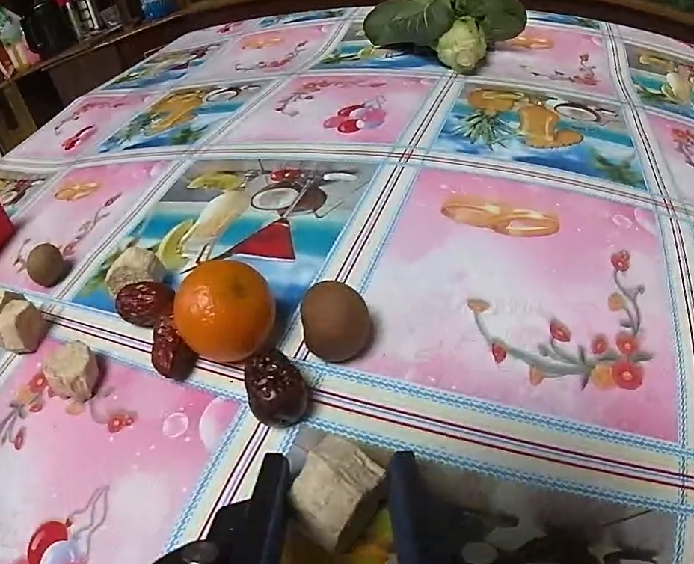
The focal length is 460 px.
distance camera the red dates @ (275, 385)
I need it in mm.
131 millimeters

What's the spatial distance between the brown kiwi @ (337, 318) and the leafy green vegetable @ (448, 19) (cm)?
30.4 centimeters

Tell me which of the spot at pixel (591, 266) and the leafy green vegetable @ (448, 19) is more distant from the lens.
the leafy green vegetable @ (448, 19)

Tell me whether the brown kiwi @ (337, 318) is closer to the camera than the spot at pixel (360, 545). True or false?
false

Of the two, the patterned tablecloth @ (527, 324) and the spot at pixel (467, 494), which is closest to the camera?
the spot at pixel (467, 494)

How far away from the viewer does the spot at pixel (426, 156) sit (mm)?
242 millimeters

